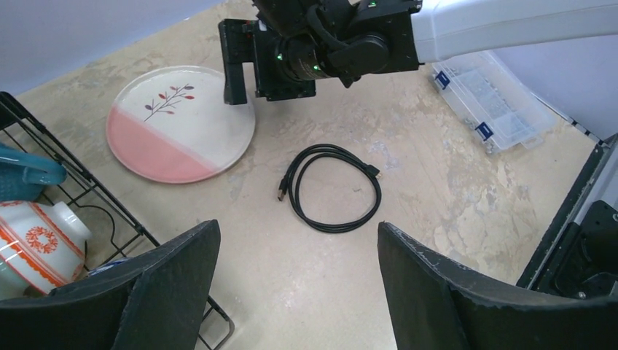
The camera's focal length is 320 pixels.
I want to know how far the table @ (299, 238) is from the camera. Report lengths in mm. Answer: Around 427 mm
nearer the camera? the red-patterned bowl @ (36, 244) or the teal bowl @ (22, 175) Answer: The red-patterned bowl
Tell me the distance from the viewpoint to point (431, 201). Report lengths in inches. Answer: Around 19.0 in
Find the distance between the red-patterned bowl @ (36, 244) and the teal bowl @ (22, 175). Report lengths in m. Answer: Around 0.114 m
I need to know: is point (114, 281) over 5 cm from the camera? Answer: Yes
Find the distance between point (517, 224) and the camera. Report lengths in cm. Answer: Around 48.9 cm
